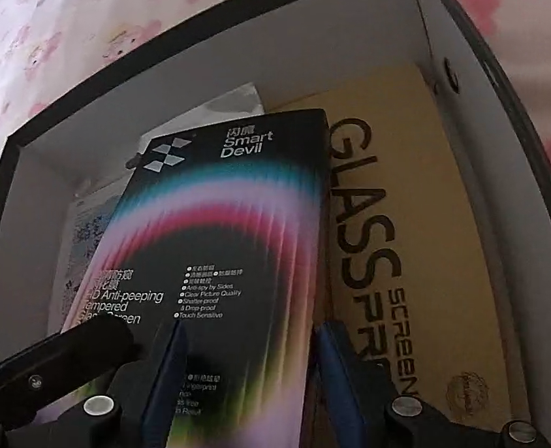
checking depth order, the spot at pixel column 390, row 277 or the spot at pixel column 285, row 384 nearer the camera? The spot at pixel column 285, row 384
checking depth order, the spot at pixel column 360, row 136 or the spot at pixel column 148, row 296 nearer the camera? The spot at pixel column 148, row 296
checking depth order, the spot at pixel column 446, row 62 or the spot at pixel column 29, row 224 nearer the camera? The spot at pixel column 446, row 62
